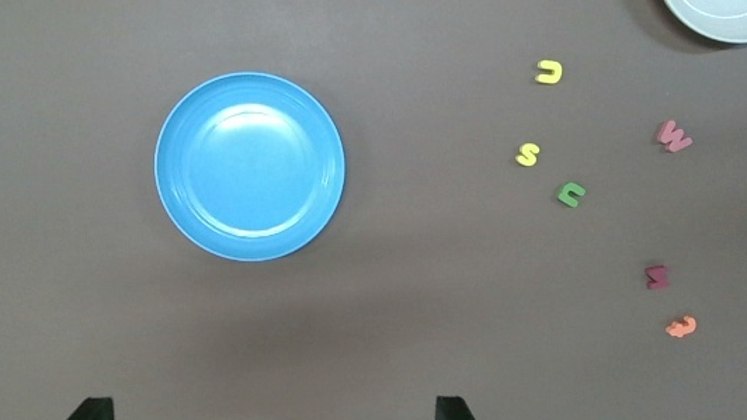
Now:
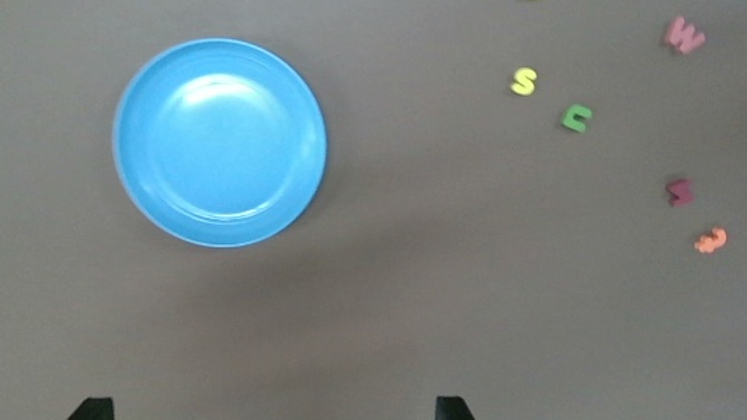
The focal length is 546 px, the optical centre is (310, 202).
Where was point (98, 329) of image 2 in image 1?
[105, 318]
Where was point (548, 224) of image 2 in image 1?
[534, 287]
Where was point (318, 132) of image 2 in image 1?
[338, 169]
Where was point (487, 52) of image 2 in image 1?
[499, 124]
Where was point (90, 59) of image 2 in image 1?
[148, 73]
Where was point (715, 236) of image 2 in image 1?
[685, 323]
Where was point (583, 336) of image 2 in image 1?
[554, 399]
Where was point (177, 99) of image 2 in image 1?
[218, 120]
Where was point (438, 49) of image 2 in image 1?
[456, 114]
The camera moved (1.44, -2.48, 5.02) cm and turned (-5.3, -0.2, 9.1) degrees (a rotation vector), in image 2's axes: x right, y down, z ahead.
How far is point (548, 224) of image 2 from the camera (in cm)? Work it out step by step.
In image 1: (534, 287)
Lens distortion: small
With the camera's turn undone = (534, 287) rotated by (5.3, 0.2, -9.1) degrees = (541, 200)
Shift in y = 200 - 224 = -24 px
Pixels from centre = 200 - 202 = -2 px
Depth = (focal length × move down - pixels from centre × move ahead) / shift = (546 × (-2.48) - (-2) × 5.02) / (-24) = (-1354.08 - (-10.04)) / (-24) = -1344.04 / (-24) = 56.0 cm
